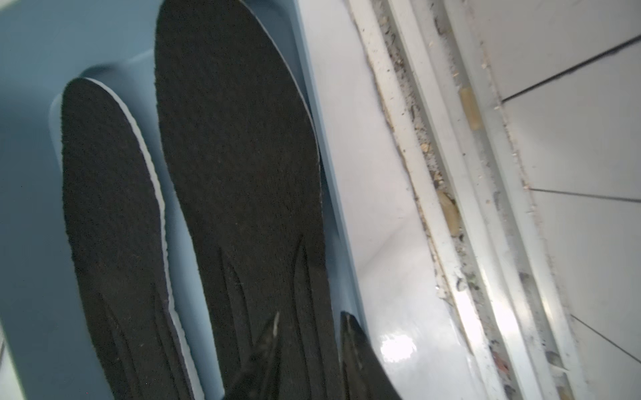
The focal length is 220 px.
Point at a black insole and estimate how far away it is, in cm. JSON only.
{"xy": [239, 140], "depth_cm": 10.6}
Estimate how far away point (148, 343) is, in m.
0.138
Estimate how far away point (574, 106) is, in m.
0.103
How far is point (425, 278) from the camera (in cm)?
11.3
